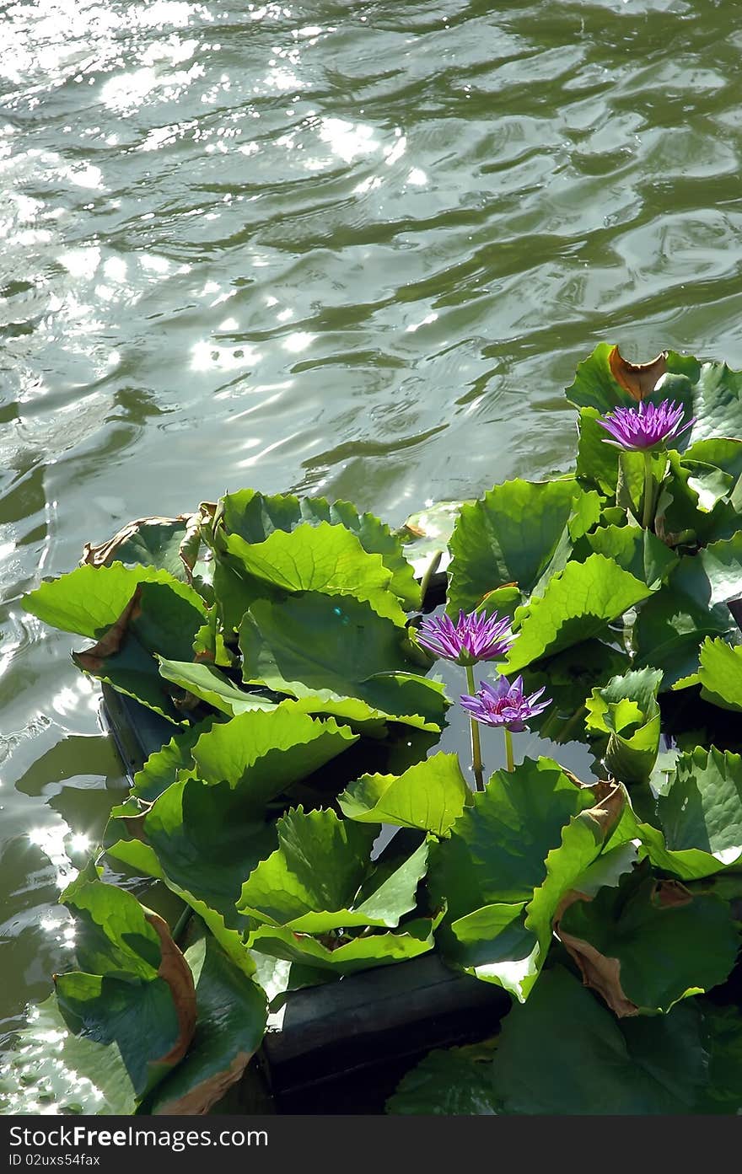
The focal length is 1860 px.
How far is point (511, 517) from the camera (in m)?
2.390
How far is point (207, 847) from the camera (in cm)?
211.6
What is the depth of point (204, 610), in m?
2.394
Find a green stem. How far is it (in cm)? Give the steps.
Position in the image: (475, 734)
Endpoints: (469, 665), (479, 790)
Span in the image = sqrt((479 - 469)^2 + (790 - 665)^2) = 125 px
Actual span: about 15.1 cm
Depth = focal length * actual span / span in the image = 1860 * 15.1 / 125 = 224.7 cm
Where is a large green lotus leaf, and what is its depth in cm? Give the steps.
Position in the image: (254, 699)
Endpoints: (160, 672), (437, 728)
Span in the image = sqrt((437 - 160)^2 + (728 - 672)^2) = 283 px
Actual span: about 33.7 cm
Depth = focal length * actual span / span in the image = 1860 * 33.7 / 283 = 221.5 cm
